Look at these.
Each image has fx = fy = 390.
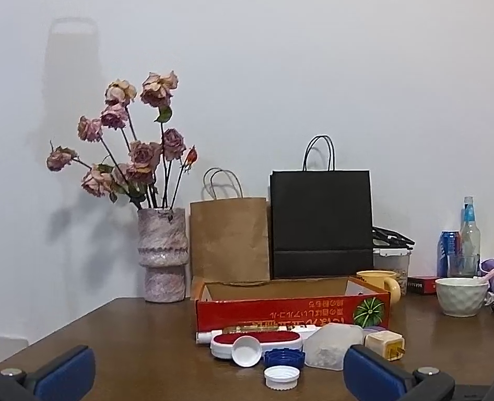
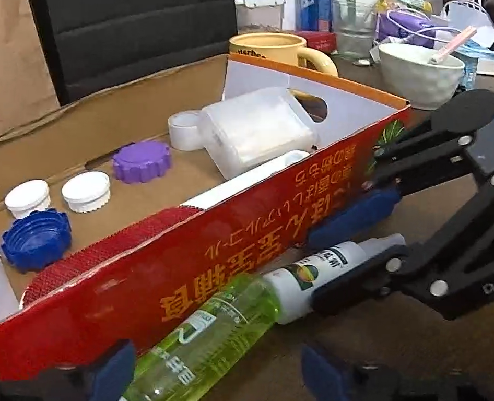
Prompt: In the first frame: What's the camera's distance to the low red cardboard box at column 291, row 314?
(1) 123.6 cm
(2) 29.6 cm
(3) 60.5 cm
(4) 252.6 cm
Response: 3

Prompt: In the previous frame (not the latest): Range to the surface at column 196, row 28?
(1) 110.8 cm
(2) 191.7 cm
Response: 1

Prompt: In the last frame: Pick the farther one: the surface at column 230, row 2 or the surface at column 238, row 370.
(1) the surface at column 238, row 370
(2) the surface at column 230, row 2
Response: 2

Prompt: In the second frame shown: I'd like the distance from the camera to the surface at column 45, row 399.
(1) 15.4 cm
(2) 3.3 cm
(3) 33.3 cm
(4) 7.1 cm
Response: 4

